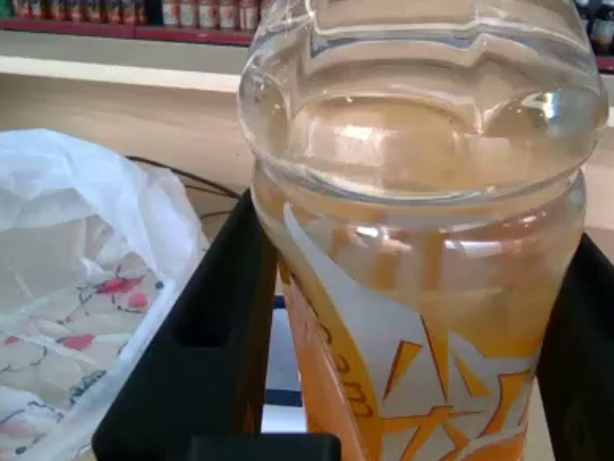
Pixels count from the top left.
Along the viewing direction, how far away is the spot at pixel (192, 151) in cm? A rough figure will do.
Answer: 70 cm.
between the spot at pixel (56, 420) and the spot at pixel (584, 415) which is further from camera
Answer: The spot at pixel (56, 420).
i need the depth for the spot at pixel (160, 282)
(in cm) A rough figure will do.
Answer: 50 cm.
